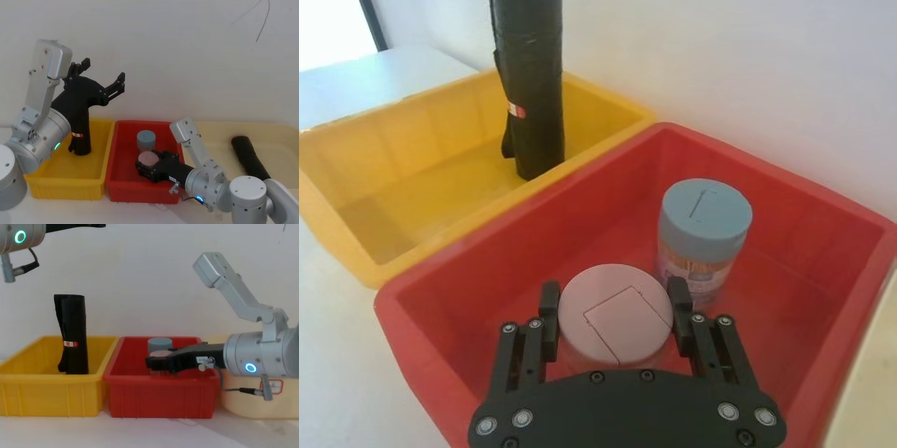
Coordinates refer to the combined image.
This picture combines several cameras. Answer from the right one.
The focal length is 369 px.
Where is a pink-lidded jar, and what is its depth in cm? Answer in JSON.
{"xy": [615, 315], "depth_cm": 15.6}
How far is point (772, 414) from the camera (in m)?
0.10
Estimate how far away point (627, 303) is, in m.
0.16
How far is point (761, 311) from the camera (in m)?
0.24
